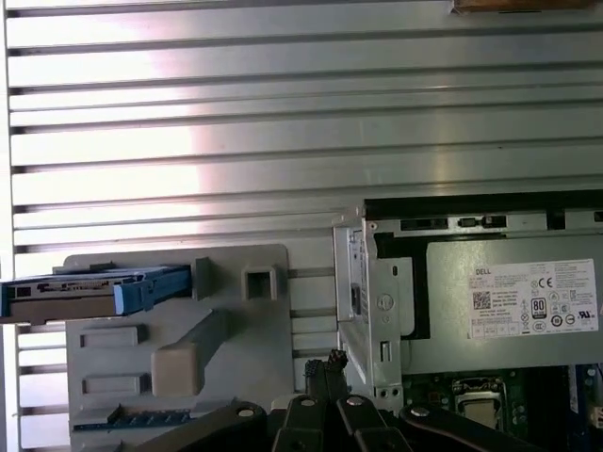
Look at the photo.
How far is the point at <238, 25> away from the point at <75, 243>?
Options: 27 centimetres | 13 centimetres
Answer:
27 centimetres
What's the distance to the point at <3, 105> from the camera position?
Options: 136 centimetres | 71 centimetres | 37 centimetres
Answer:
37 centimetres
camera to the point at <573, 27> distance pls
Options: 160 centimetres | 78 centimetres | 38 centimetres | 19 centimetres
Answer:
38 centimetres
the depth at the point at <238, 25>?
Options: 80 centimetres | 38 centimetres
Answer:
38 centimetres
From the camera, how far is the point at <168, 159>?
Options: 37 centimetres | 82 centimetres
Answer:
37 centimetres
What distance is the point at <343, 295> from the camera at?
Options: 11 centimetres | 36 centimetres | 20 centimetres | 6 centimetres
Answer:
36 centimetres
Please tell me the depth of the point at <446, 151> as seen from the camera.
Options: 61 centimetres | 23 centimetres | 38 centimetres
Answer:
38 centimetres
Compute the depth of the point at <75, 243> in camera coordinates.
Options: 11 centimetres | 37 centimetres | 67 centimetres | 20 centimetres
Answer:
37 centimetres
